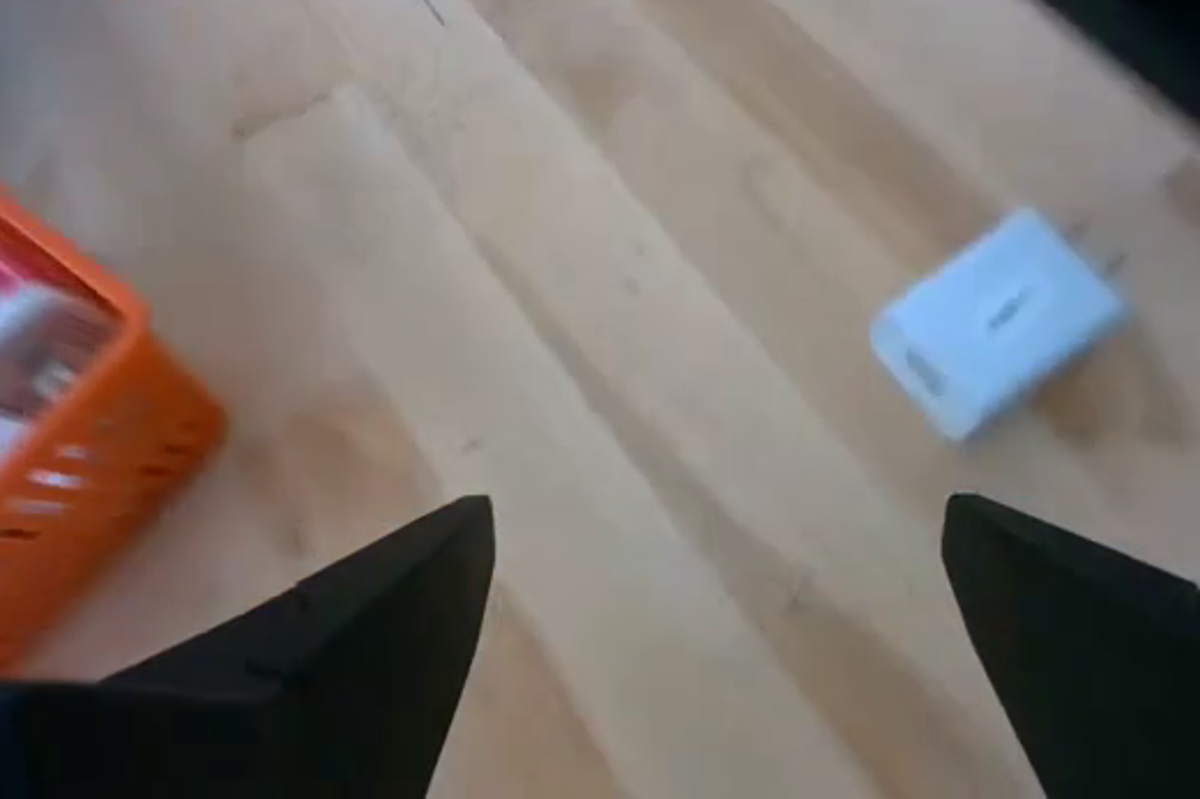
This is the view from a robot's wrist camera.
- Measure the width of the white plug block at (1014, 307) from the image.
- 34 mm
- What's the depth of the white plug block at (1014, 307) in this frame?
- 170 mm
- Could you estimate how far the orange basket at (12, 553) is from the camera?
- 153 mm
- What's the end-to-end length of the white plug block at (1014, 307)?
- 50 mm
